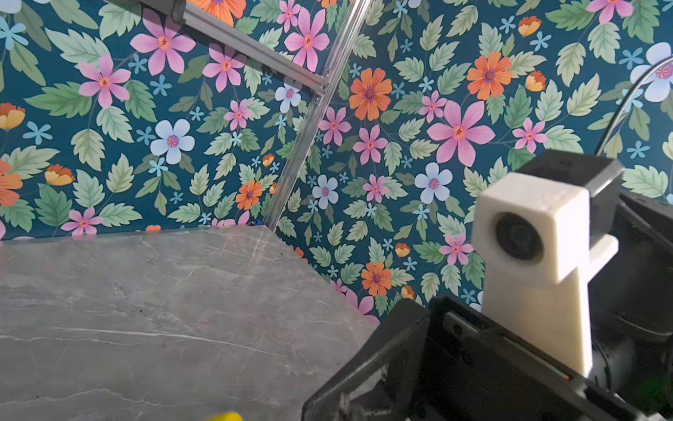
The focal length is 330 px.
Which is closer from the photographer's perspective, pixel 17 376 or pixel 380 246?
pixel 17 376

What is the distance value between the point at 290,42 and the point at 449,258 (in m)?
0.584

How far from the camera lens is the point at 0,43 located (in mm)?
446

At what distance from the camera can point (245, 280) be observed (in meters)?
0.698

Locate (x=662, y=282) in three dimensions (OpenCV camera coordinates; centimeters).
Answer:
(16.1, 3.3, 15.3)

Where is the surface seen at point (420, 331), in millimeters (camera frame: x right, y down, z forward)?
(42, 58, 161)

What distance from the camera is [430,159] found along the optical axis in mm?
776

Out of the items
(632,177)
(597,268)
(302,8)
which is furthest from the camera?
(302,8)

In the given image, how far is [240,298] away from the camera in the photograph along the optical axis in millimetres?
641

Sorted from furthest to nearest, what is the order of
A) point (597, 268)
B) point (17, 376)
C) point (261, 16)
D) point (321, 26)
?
point (321, 26) → point (261, 16) → point (17, 376) → point (597, 268)

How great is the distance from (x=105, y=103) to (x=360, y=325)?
0.620m

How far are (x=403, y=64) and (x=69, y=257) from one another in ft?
2.490

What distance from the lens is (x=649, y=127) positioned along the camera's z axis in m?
0.564

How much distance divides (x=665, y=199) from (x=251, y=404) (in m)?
0.753

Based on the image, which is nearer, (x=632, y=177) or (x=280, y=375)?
(x=280, y=375)

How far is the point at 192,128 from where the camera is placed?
27.43 inches

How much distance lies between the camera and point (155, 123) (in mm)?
636

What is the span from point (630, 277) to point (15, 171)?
0.721 m

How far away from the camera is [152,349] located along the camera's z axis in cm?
46.3

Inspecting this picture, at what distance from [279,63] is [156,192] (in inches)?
14.42

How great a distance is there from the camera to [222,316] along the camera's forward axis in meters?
0.575

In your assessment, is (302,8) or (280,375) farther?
(302,8)

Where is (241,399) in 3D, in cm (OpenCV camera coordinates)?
(-13.5, 25.3, 45.4)
